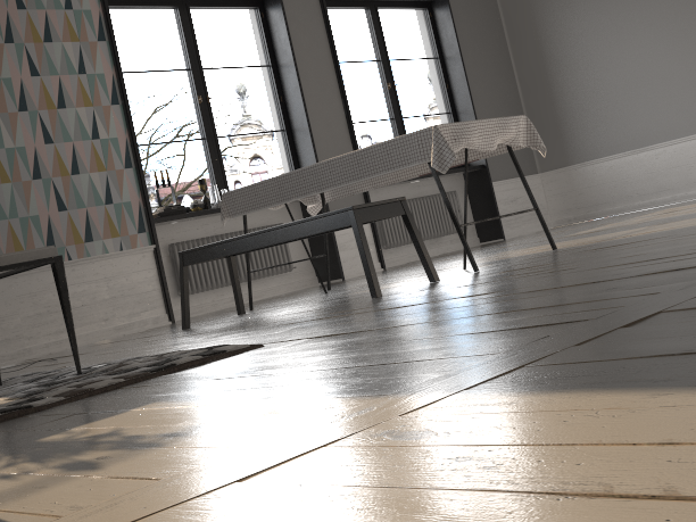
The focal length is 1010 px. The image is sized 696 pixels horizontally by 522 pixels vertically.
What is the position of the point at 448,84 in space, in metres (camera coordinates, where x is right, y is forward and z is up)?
(1.04, 10.40, 1.83)

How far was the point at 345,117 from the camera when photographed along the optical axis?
9017 millimetres

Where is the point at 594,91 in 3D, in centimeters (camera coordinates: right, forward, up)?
(250, 1026, 173)

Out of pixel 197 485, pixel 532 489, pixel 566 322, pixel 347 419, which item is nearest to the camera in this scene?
pixel 532 489

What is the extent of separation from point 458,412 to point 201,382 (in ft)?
4.34

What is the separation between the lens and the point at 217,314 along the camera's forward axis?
725 cm

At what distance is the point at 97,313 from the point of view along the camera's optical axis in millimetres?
7050

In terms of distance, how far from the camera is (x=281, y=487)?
1228 millimetres

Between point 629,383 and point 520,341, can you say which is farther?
point 520,341

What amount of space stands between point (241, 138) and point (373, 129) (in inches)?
361

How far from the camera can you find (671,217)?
21.8 ft

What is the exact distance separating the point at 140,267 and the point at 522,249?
274 centimetres

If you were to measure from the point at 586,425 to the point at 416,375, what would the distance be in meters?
0.74

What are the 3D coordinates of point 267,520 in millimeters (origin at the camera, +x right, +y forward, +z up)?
(-85, 1085, -273)

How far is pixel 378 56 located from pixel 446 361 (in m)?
8.03

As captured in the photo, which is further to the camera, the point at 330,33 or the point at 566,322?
the point at 330,33

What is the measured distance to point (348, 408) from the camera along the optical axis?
5.61 ft

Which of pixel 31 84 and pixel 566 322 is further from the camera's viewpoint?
pixel 31 84

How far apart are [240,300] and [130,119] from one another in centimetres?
198

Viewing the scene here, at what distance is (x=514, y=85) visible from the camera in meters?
10.8

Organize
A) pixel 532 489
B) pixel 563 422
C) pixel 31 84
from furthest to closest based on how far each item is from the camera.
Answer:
1. pixel 31 84
2. pixel 563 422
3. pixel 532 489

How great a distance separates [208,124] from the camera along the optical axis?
8203 millimetres

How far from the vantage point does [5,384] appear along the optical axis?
4196mm
